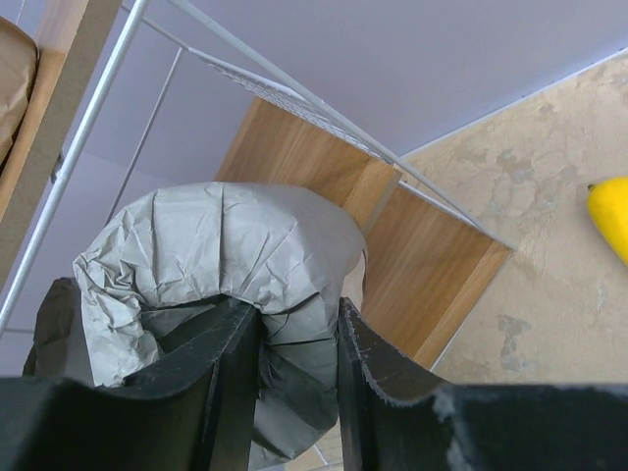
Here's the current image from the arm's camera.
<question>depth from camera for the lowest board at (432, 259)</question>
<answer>~45.6 centimeters</answer>
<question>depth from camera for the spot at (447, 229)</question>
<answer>~45.1 centimeters</answer>
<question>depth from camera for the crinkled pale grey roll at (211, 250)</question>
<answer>~12.0 centimeters</answer>
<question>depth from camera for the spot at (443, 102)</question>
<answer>~45.6 centimeters</answer>
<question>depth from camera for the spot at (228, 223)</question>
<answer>~12.3 centimeters</answer>
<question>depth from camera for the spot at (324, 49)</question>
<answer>~38.5 centimeters</answer>
